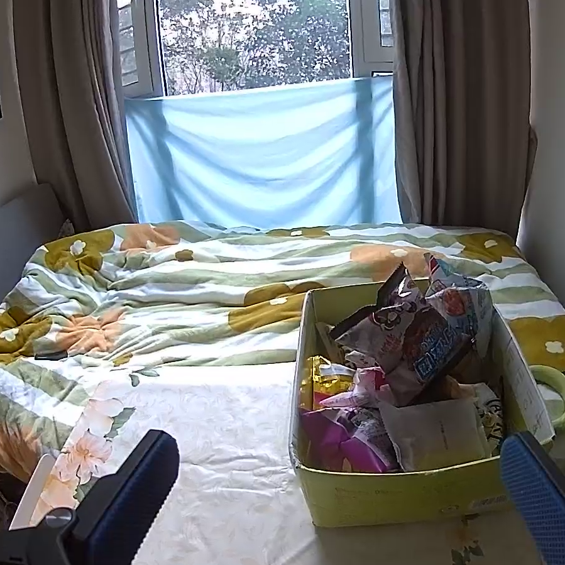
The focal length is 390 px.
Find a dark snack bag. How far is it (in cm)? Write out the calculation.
Position in the image: (403, 332)
Endpoints: (373, 306), (439, 376)
Size in pixels = √((439 - 373)² + (376 - 306)²) = 96 px
Actual size ≈ 9.8 cm
Depth = focal length · actual size / size in pixels = 390 · 9.8 / 96 = 39.8 cm
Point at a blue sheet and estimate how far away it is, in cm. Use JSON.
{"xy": [295, 156], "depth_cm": 158.9}
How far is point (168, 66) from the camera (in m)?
1.318
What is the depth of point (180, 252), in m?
1.293
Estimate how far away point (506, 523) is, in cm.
36.0
